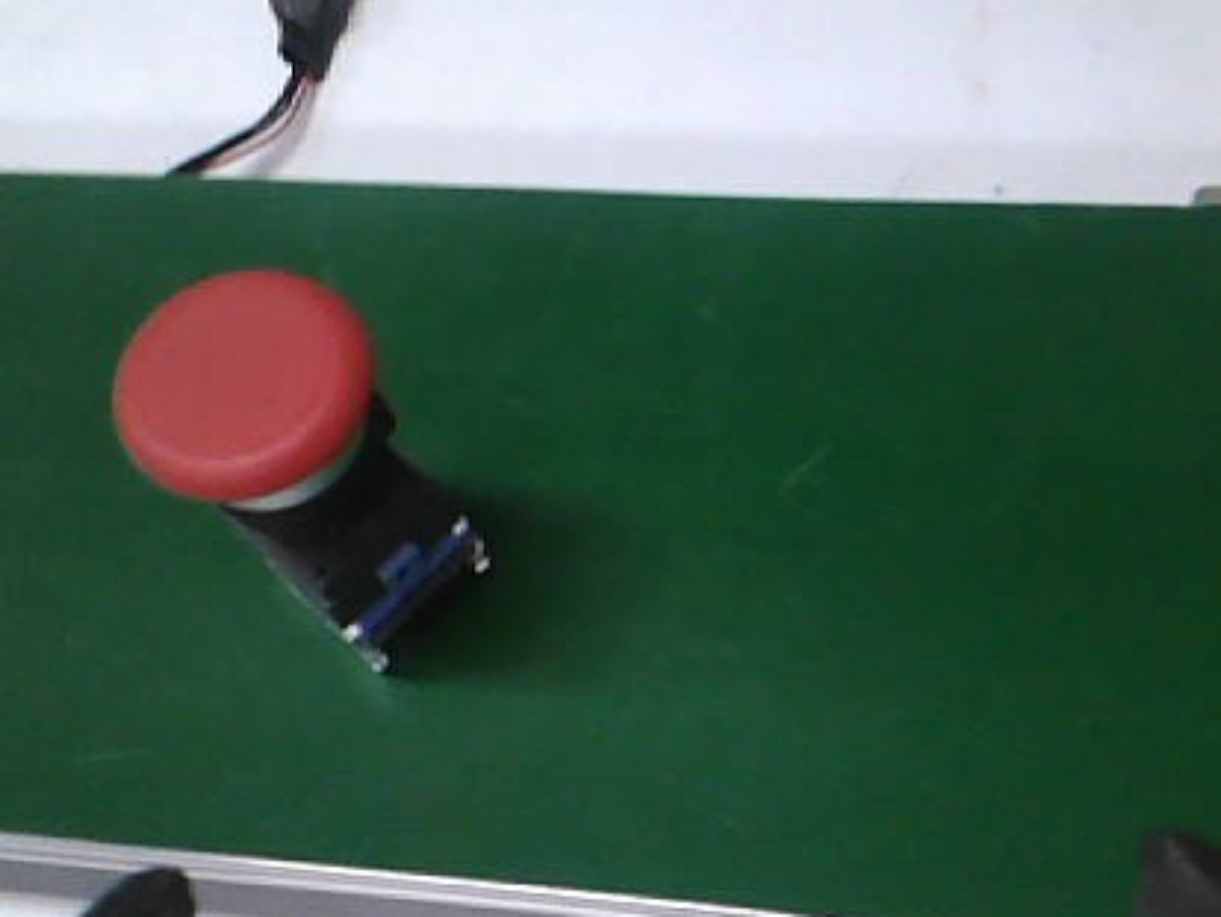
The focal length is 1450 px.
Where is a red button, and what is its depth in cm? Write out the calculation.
Pixel: (243, 378)
Edge pixels: (124, 444), (364, 324)
Apparent size = sqrt((364 - 124)**2 + (444 - 324)**2) = 268 px
Real size ~ 3.6 cm
Distance = focal length * real size / apparent size = 1450 * 3.6 / 268 = 19.5 cm
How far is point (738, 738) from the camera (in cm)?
25.7
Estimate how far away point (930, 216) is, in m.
0.295
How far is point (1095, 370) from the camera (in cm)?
27.9
